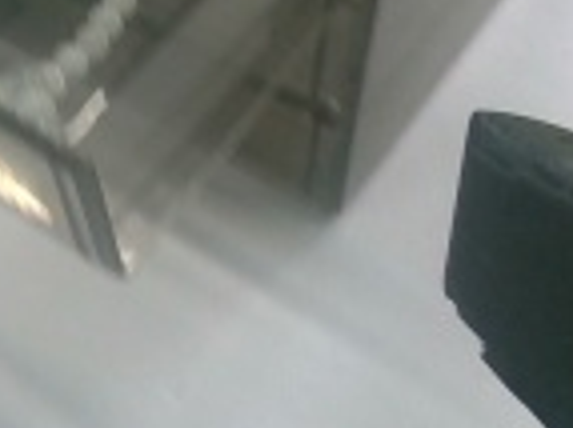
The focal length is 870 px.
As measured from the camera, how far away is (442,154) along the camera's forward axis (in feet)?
0.761

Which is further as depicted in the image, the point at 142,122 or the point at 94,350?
the point at 94,350

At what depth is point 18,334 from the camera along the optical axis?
193 mm

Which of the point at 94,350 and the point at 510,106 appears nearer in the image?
the point at 94,350

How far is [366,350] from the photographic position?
200mm

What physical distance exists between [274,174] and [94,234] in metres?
0.105

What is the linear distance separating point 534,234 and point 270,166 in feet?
0.409

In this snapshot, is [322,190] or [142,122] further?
[322,190]

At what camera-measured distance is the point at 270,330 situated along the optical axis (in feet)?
0.657

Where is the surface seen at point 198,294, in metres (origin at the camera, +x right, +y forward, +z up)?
(-0.021, 0.204, -0.019)

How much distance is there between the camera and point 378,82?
0.610 feet

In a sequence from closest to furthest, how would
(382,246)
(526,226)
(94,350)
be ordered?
(526,226), (94,350), (382,246)

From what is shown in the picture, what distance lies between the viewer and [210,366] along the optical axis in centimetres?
19.4

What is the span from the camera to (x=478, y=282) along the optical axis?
10.6 centimetres

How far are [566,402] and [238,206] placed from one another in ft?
0.427

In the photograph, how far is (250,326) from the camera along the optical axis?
200 millimetres

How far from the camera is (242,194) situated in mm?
220

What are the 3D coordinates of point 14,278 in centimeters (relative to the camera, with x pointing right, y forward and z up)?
(-6.5, 20.1, -1.6)

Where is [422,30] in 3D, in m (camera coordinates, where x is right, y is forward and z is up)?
(0.029, 0.199, 0.040)

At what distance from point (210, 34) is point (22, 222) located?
0.346 ft

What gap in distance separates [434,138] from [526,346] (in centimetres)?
13.9

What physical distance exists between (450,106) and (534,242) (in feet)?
0.486

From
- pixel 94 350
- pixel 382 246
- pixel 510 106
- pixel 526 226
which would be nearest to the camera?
pixel 526 226
